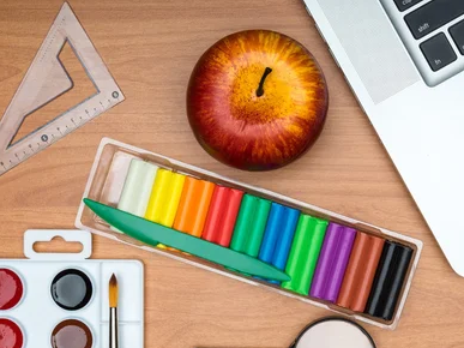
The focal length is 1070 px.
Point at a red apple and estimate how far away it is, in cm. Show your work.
Position in the image: (257, 100)
Edges: (188, 120), (325, 79)
Size in pixels = √((325 - 188)² + (120 - 79)²) = 143 px
Real size ≈ 7.4 cm
Distance = focal length × real size / size in pixels = 1070 × 7.4 / 143 = 55.4 cm
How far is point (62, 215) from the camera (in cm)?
60.8
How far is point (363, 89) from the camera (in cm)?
58.6
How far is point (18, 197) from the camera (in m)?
0.607
